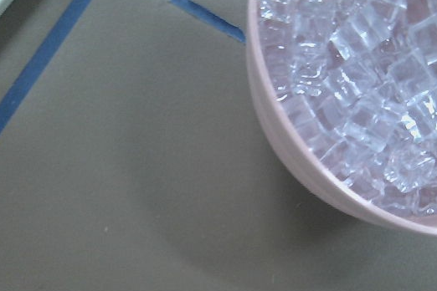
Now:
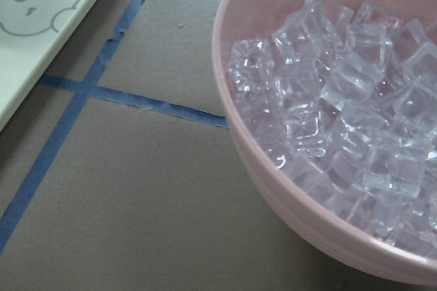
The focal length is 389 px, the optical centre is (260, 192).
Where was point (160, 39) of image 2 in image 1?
out of view
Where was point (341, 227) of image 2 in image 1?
moved
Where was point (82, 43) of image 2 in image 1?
out of view
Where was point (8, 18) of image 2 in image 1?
out of view
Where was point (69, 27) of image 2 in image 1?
out of view
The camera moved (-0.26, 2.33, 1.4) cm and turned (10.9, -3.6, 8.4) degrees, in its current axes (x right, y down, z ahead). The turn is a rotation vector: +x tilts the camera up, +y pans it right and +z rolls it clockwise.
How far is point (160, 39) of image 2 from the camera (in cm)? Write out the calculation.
Same point in image 1: out of view, so can't triangulate
Depth ≈ 29.1 cm
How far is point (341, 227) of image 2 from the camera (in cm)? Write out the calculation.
Same point in image 1: it moved, so can't triangulate
Depth ≈ 12.8 cm
